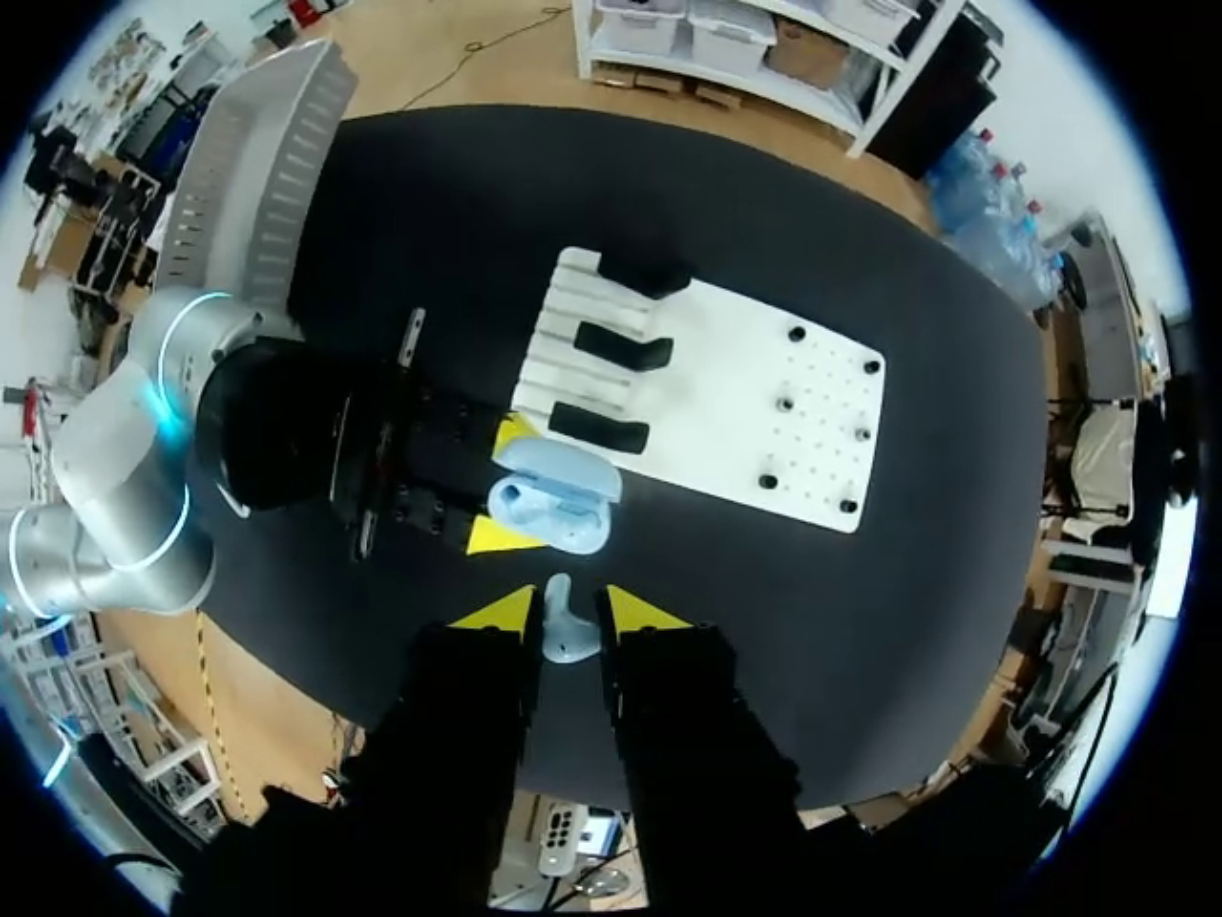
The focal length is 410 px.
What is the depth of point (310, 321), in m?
0.310
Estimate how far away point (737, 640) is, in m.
0.284
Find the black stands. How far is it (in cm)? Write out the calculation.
Pixel: (623, 346)
Endpoints: (576, 339), (669, 358)
Apparent size = √((669 − 576)² + (358 − 339)²) = 95 px
Actual size ≈ 6.4 cm
Distance = focal length × actual size / apparent size = 410 × 6.4 / 95 = 27.6 cm
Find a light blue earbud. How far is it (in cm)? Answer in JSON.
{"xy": [562, 623], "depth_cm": 10.1}
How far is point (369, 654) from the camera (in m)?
0.293
